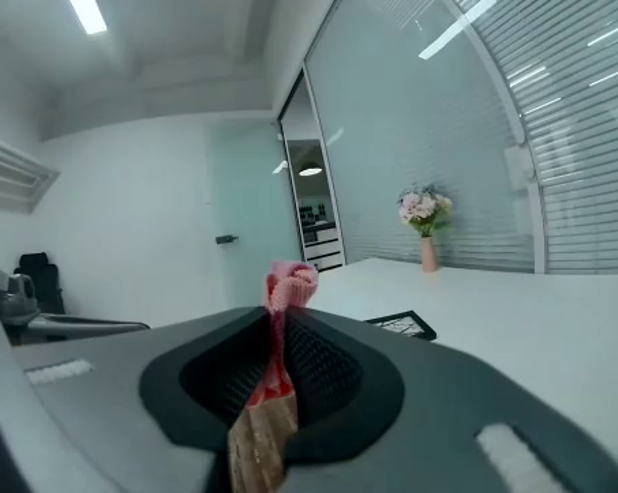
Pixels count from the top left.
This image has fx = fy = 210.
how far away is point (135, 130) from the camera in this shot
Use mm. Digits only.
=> 1527
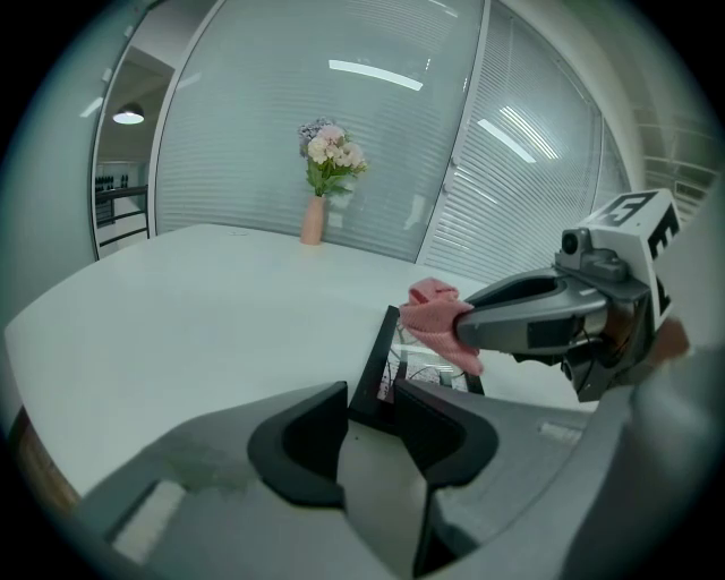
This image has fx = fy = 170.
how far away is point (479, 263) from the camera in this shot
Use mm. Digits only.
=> 603
